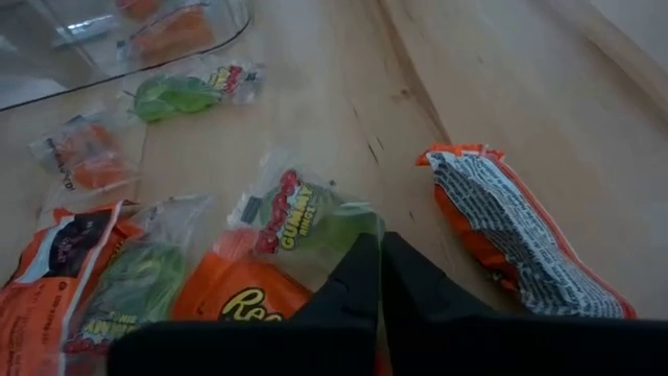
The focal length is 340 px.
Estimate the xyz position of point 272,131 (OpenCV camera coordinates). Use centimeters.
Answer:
(-3.0, -2.7, 15.6)

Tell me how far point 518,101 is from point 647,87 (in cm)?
4.9

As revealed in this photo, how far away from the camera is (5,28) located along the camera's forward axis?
0.845ft

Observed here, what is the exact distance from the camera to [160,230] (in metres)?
0.13

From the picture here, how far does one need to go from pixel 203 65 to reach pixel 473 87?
14.5 centimetres

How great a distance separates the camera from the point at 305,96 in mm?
165

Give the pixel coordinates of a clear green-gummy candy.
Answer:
(304, 224)

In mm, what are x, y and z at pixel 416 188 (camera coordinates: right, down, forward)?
(30, 0, 128)

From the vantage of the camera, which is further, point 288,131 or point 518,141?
point 288,131

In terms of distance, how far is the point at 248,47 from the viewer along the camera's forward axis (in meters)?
0.19

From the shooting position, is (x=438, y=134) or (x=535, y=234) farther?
(x=438, y=134)

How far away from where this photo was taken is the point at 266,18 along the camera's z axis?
0.21 meters

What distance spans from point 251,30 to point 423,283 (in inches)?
7.41

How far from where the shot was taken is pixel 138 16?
8.95 inches

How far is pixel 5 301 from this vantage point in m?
0.11

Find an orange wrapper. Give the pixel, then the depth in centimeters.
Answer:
(235, 298), 10.0 centimeters

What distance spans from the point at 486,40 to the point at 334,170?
102 mm

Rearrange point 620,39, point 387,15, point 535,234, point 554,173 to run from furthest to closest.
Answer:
point 387,15 → point 620,39 → point 554,173 → point 535,234

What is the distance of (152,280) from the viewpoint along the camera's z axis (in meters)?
0.11
